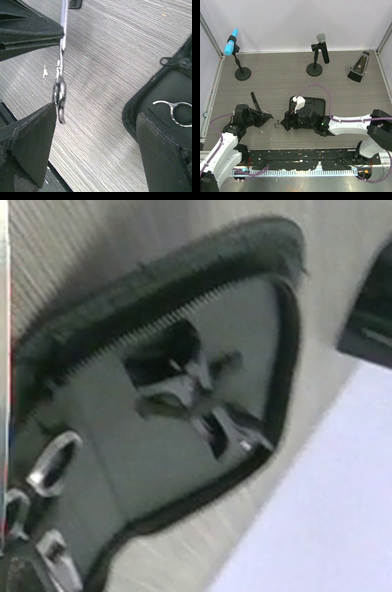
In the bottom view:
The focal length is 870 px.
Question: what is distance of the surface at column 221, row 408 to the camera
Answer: About 360 mm

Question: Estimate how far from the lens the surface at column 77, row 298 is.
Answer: About 286 mm

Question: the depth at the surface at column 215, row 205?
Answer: About 352 mm

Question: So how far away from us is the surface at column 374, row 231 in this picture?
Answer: About 636 mm

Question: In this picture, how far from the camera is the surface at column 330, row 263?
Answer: About 579 mm

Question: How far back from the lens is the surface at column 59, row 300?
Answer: About 275 mm

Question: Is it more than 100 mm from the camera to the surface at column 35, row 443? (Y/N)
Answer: Y

